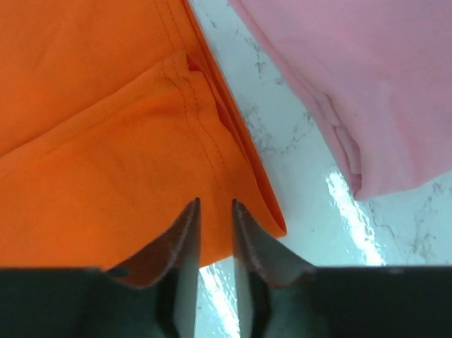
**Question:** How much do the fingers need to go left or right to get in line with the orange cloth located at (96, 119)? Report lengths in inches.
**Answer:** left 2.6 inches

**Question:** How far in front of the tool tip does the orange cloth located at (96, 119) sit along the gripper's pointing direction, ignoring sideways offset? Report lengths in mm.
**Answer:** 57 millimetres

